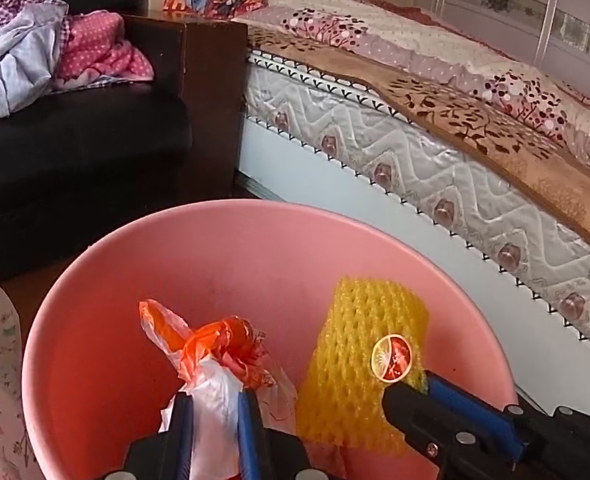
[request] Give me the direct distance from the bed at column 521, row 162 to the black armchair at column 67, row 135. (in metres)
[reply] 0.869 m
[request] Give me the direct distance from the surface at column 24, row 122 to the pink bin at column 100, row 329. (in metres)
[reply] 0.748 m
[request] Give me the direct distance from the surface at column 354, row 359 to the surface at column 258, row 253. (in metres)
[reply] 0.115 m
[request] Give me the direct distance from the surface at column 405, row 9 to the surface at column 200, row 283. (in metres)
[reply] 1.925 m
